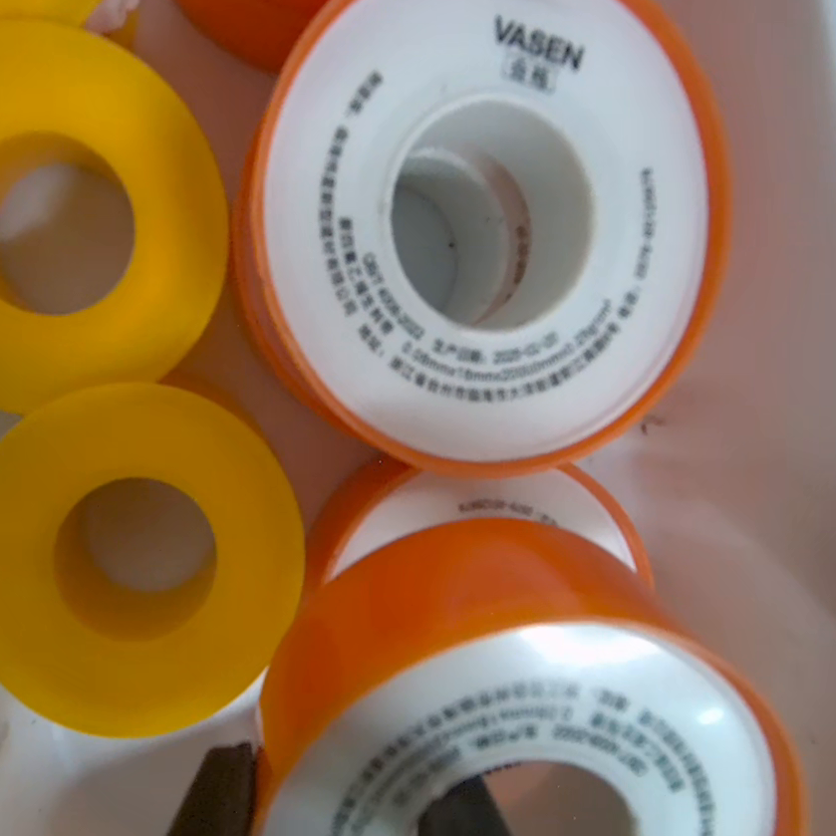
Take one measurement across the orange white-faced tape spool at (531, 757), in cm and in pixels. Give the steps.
Physical size ≈ 6.6 cm
Opposite edges: (262, 757), (794, 757)
Apparent size = 794 − 262 = 532 px
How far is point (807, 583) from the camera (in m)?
0.118
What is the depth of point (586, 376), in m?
0.103
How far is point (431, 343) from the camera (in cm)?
9.9
